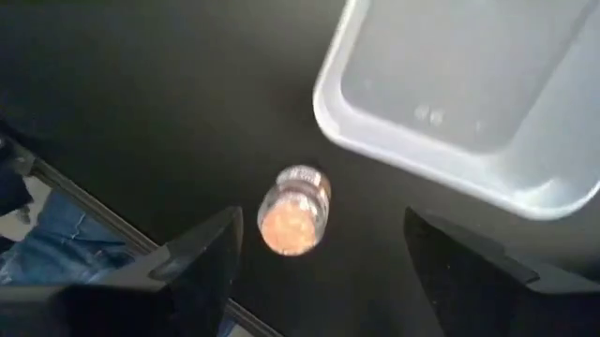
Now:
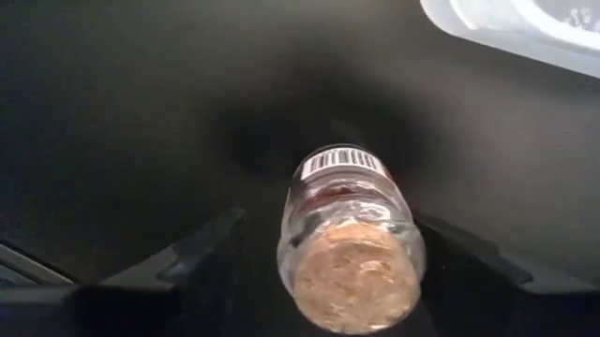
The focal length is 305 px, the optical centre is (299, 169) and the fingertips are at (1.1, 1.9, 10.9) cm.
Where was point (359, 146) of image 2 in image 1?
[316, 168]
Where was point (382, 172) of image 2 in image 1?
[317, 183]
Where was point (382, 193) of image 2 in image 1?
[311, 193]
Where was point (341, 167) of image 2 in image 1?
[296, 178]
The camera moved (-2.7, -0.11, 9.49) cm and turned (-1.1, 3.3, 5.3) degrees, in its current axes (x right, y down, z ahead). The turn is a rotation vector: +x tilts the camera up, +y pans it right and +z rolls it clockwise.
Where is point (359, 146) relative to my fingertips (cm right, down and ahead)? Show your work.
In image 1: (316, 168)
Lens distortion: small
Corrected for the turn = (316, 168) rotated by (1.1, -3.3, -5.3) degrees = (298, 161)
Shift in x = 298 - 359 = -61 px
Pixels from centre = 298 - 299 = -1 px
Depth = (focal length × move right - pixels from centre × move ahead) / shift = (305 × (-2.7) - (-1) × 9.49) / (-61) = (-823.5 - (-9.49)) / (-61) = -814.01 / (-61) = 13.3 cm
Right of the camera = (x - centre x) × depth / focal length = (359 - 299) × 13.3 / 305 = 2.6 cm
Down from the camera = (y - centre y) × depth / focal length = (146 - 169) × 13.3 / 305 = -1.0 cm
Offset = (right, down, depth) - fingertips = (2.6, -1.0, 13.3) - (1.1, 1.9, 10.9) = (1.5, -2.9, 2.4) cm
Between the fingers? no
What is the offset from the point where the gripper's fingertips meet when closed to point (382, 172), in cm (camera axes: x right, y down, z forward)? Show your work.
In image 1: (317, 183)
Lens distortion: small
Corrected for the turn = (317, 183) rotated by (1.1, -3.3, -5.3) degrees = (300, 176)
Shift in x = 300 - 382 = -82 px
Pixels from centre = 300 - 299 = 1 px
Depth = (focal length × move right - pixels from centre × move ahead) / shift = (305 × (-2.7) - 1 × 9.49) / (-82) = (-823.5 - 9.49) / (-82) = -832.99 / (-82) = 10.2 cm
Right of the camera = (x - centre x) × depth / focal length = (382 - 299) × 10.2 / 305 = 2.8 cm
Down from the camera = (y - centre y) × depth / focal length = (172 - 169) × 10.2 / 305 = 0.1 cm
Offset = (right, down, depth) - fingertips = (2.8, 0.1, 10.2) - (1.1, 1.9, 10.9) = (1.7, -1.8, -0.7) cm
Between the fingers? no
